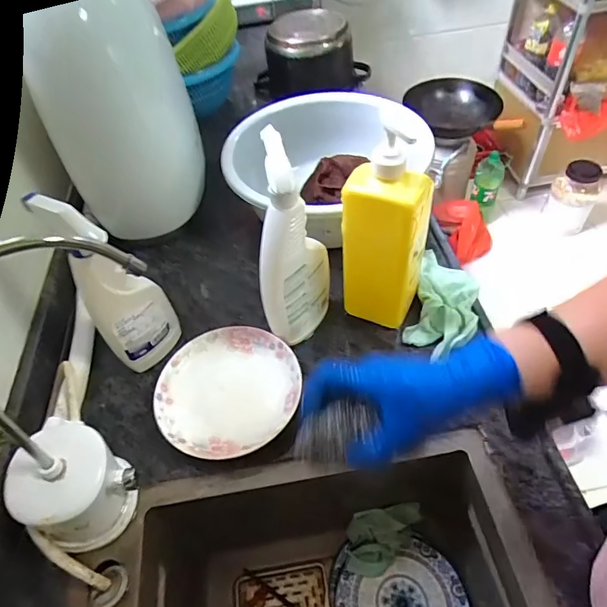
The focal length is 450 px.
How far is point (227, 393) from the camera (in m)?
0.536
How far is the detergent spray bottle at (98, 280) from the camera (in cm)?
52.7
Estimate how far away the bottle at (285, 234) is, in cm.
52.1
